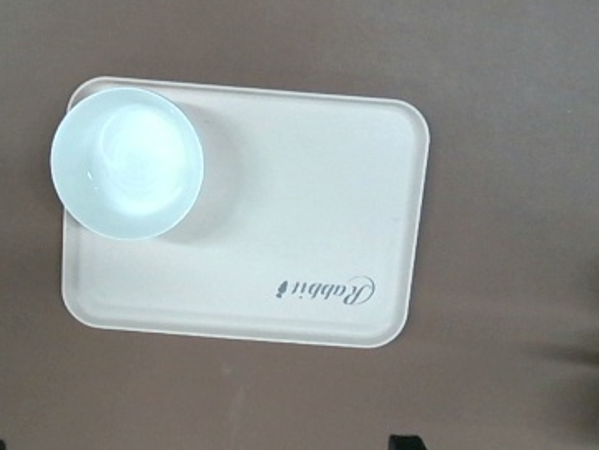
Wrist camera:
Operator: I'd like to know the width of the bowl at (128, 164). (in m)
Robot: roughly 0.119 m
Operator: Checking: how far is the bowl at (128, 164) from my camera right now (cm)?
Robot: roughly 54.1 cm
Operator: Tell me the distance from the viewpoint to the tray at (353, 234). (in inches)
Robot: roughly 22.2 in
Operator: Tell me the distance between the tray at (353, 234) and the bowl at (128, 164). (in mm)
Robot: roughly 204 mm
